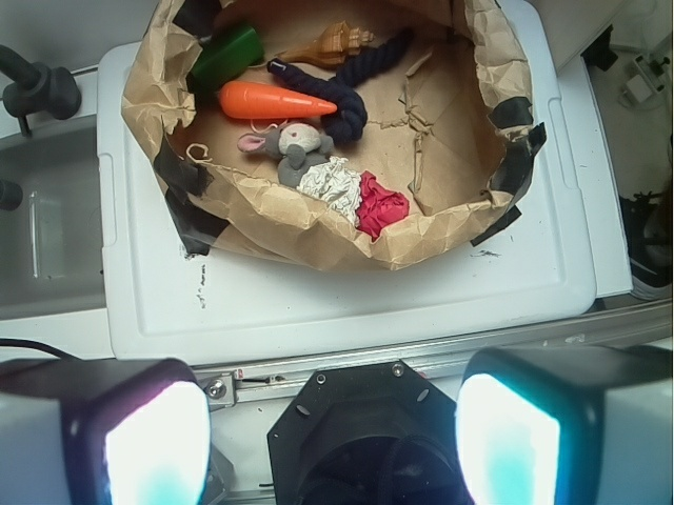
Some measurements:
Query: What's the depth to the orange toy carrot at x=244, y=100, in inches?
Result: It's 10.7 inches away.
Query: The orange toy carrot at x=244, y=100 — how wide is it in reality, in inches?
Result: 0.9 inches wide.
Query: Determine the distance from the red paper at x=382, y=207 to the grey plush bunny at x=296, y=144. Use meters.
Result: Straight line: 0.076 meters.
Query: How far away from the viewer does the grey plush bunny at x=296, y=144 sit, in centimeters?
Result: Depth: 24.6 centimeters.
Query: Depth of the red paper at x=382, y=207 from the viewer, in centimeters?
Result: About 25.0 centimeters.
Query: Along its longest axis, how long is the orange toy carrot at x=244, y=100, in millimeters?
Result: It's 95 millimeters long.
